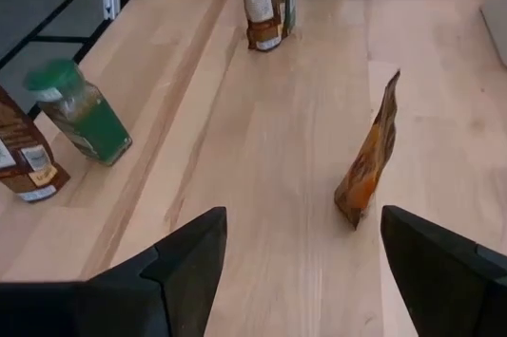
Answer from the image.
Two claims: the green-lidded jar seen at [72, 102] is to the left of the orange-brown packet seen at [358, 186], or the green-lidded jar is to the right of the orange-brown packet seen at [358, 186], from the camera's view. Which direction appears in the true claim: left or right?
left

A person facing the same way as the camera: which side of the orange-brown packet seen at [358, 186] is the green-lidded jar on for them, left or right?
left

